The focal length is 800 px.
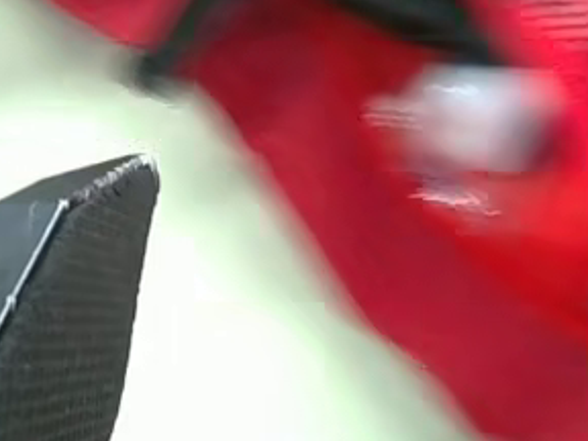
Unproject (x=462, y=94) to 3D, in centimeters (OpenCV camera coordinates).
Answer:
(4.2, -3.2, 19.6)

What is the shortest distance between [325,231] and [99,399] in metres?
0.128

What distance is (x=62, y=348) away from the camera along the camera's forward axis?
0.073m

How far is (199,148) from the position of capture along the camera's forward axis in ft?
0.758

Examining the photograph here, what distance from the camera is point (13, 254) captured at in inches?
2.73

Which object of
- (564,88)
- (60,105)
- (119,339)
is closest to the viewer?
(119,339)

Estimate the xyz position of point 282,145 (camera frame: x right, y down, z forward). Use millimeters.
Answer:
(-3, -20, 216)

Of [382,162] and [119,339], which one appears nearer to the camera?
[119,339]

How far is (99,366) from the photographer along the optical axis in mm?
83

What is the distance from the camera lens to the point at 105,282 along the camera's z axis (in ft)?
0.279

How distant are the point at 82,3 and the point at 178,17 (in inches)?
2.64

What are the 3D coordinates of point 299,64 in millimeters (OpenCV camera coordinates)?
(1, -43, 216)

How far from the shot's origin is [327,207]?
208 millimetres

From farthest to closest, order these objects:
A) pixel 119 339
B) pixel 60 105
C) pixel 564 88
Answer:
pixel 60 105 > pixel 564 88 > pixel 119 339

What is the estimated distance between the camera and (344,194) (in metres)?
0.207

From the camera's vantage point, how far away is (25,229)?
0.072m

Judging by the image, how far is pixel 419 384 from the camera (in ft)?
0.625

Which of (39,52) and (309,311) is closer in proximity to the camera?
(309,311)

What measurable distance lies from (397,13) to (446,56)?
0.017 m

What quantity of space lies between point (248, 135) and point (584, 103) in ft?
0.293

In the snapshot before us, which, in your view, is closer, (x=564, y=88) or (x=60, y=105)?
(x=564, y=88)
